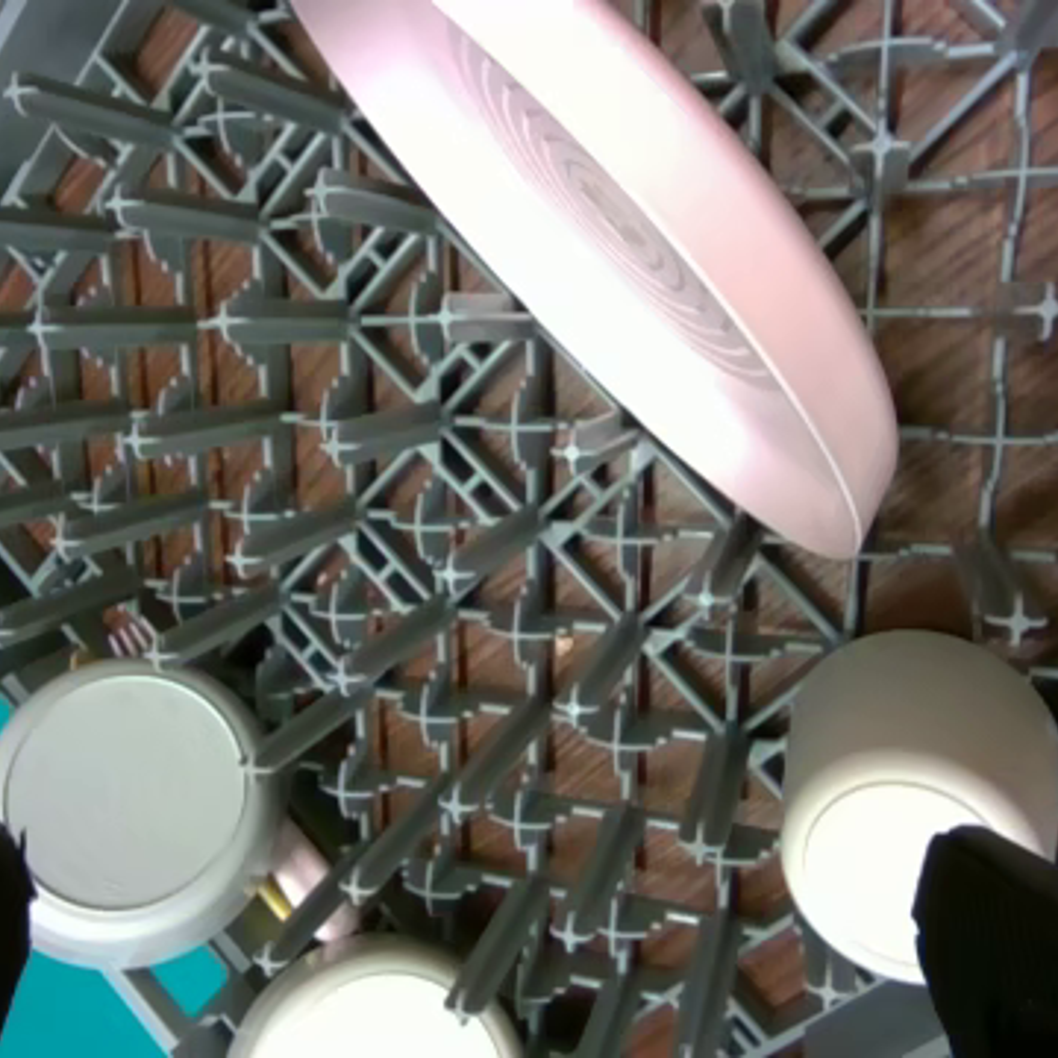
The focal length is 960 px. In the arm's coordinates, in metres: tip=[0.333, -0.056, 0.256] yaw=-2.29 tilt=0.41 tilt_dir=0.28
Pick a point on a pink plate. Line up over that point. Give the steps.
Pink plate: at (548, 192)
Going straight down, the gripper lands at: (729, 480)
Offset right in the image ≈ -0.056 m
Offset up in the image ≈ 0.093 m
Image right, in the arm's axes = (cos(yaw), sin(yaw)) = (cos(-2.29), sin(-2.29)) = (-0.659, -0.752)
Image up, in the arm's axes = (-sin(yaw), cos(yaw)) = (0.752, -0.659)
Move = offset right × image right + offset up × image up = -0.056 × (-0.659, -0.752) + 0.093 × (0.752, -0.659) = (0.107, -0.019) m
Goal = tip + move = (0.333, -0.056) + (0.107, -0.019) = (0.440, -0.075) m
Distance to move = √(0.107² + (-0.019)²) = 0.109 m
Lined up before the move (within 0.02 m)? 0.109 ≥ 0.02, so no
